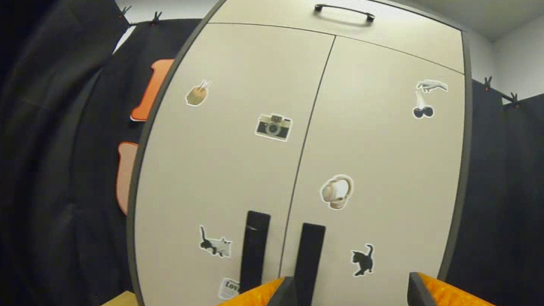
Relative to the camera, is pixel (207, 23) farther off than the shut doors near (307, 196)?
yes
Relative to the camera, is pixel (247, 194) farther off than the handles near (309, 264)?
yes
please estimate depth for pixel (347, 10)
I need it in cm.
40.5 cm
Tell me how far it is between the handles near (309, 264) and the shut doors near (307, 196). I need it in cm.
10.7 cm
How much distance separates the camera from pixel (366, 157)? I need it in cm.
32.2 cm
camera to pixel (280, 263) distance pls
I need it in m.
0.307 m
